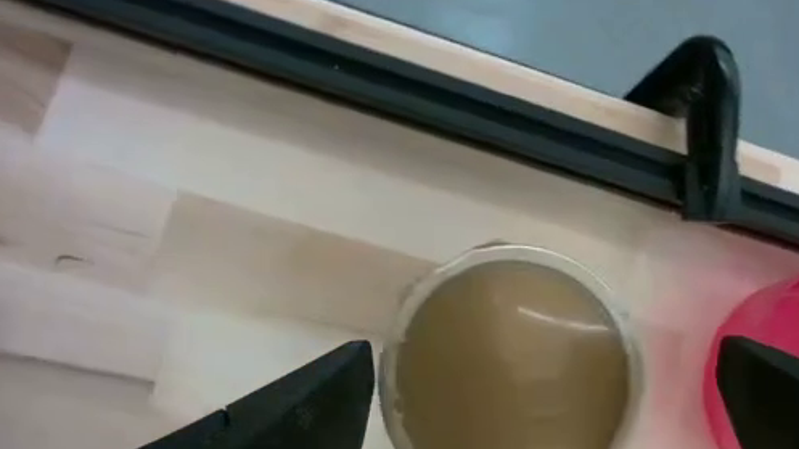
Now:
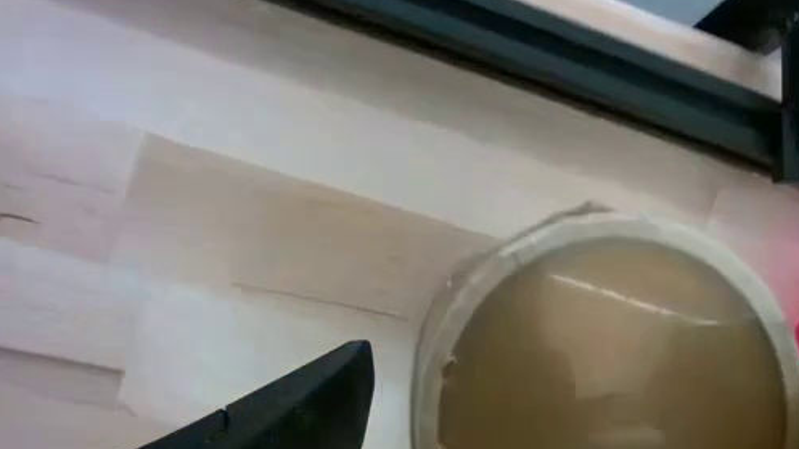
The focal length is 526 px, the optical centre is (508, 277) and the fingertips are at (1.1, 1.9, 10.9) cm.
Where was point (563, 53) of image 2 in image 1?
[509, 122]
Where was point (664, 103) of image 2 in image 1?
[594, 160]
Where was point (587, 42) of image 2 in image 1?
[530, 114]
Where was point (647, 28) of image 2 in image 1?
[581, 100]
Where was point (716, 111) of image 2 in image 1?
[636, 165]
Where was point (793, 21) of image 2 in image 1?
[692, 93]
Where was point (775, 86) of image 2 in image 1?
[682, 143]
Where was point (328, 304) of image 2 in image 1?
[327, 325]
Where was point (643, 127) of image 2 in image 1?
[584, 180]
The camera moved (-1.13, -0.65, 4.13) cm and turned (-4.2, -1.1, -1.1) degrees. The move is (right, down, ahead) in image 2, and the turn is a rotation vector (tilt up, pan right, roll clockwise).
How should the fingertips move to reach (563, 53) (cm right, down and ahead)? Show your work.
Same point in image 1: (509, 122)
Lens distortion: small
Without the rotation = (509, 122) rotated by (4.2, 1.1, 1.1) degrees = (523, 79)
Parallax in x = 523 − 563 = -40 px
Pixels from centre = 523 − 508 = 15 px
Depth = (focal length × move right − pixels from centre × move ahead) ÷ parallax = (526 × (-1.13) − 15 × 4.13) ÷ (-40) = (-594.38 − 61.95) ÷ (-40) = -656.33 ÷ (-40) = 16.4 cm
Right of the camera = (x − centre x) × depth ÷ focal length = (563 − 508) × 16.4 ÷ 526 = 1.7 cm
Down from the camera = (y − centre y) × depth ÷ focal length = (53 − 277) × 16.4 ÷ 526 = -7.0 cm
From the fingertips = (right, down, depth) − fingertips = (1.7, -7.0, 16.4) − (1.1, 1.9, 10.9) = (0.6, -8.9, 5.5) cm
Between the fingers? no
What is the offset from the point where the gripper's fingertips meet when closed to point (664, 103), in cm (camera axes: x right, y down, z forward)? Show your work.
Same point in image 1: (594, 160)
Lens distortion: small
Without the rotation = (594, 160) rotated by (4.2, 1.1, 1.1) degrees = (609, 120)
Parallax in x = 609 − 664 = -55 px
Pixels from centre = 609 − 508 = 101 px
Depth = (focal length × move right − pixels from centre × move ahead) ÷ parallax = (526 × (-1.13) − 101 × 4.13) ÷ (-55) = (-594.38 − 417.13) ÷ (-55) = -1011.51 ÷ (-55) = 18.4 cm
Right of the camera = (x − centre x) × depth ÷ focal length = (664 − 508) × 18.4 ÷ 526 = 5.5 cm
Down from the camera = (y − centre y) × depth ÷ focal length = (103 − 277) × 18.4 ÷ 526 = -6.1 cm
From the fingertips = (right, down, depth) − fingertips = (5.5, -6.1, 18.4) − (1.1, 1.9, 10.9) = (4.4, -8.0, 7.5) cm
Between the fingers? no
